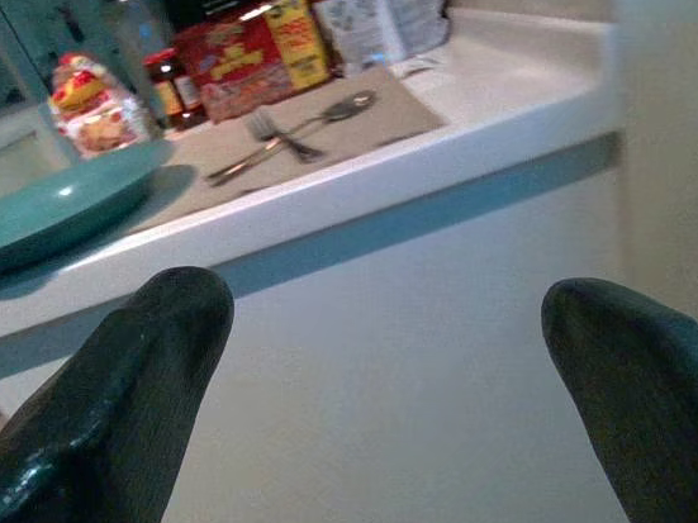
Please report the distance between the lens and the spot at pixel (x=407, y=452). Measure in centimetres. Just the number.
51.3
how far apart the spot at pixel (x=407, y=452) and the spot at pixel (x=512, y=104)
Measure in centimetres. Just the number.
34.2
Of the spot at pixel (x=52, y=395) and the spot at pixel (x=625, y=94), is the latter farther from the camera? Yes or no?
yes
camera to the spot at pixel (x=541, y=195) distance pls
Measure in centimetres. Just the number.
37.9
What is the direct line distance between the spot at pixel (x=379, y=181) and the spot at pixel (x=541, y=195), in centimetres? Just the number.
12.5
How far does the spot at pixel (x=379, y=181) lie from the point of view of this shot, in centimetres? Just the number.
35.0
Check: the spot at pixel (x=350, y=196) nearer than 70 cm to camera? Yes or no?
yes
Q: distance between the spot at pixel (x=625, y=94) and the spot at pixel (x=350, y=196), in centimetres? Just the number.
19.4
